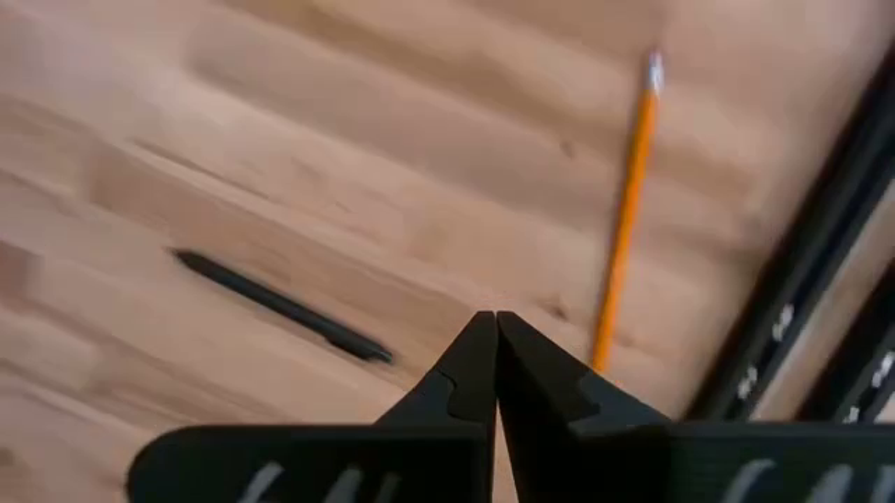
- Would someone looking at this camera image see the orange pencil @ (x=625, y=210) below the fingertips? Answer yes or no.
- no
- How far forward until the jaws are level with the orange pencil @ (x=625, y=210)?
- 14.5 cm
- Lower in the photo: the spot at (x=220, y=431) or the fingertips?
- the spot at (x=220, y=431)
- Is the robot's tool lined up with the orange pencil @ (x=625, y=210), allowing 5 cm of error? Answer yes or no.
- no
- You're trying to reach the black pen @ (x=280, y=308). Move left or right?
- left
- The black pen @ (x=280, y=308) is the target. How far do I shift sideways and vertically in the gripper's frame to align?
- left by 11.7 cm; down by 7.3 cm
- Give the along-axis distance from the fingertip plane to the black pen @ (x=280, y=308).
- 15.0 cm
